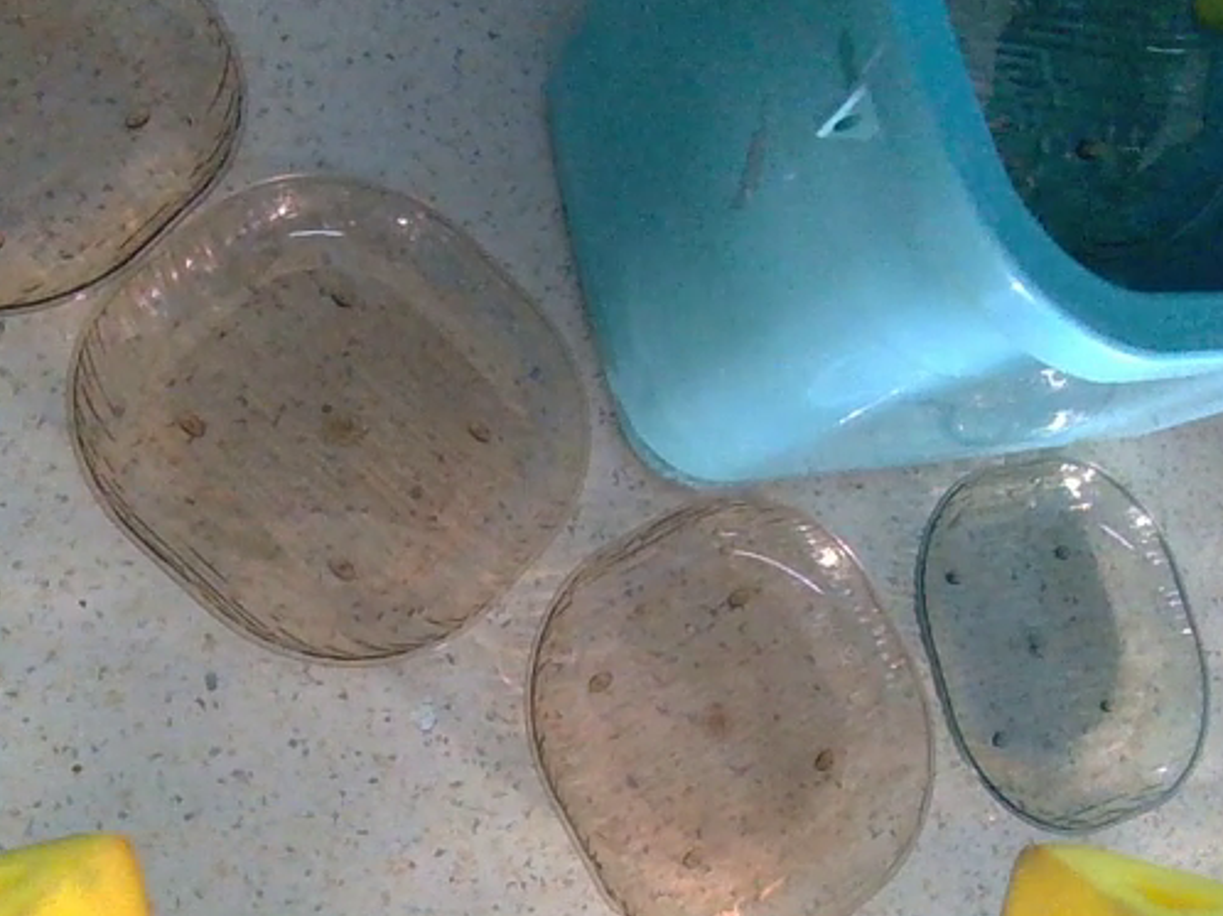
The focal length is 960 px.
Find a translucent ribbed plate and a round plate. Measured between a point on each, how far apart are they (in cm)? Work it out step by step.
Translucent ribbed plate: at (730, 723), depth ≈ 33.2 cm
Round plate: at (330, 421), depth ≈ 30.4 cm
Gap across the image ≈ 16.7 cm
Depth gap = 33.2 − 30.4 = 2.8 cm
Distance = √(gap across the image² + depth gap²) = √(16.7² + 2.8²) = 16.9 cm
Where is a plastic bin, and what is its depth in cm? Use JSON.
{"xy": [909, 207], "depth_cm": 17.6}
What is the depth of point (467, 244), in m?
0.317
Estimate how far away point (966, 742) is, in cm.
36.6
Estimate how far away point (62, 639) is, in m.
0.263
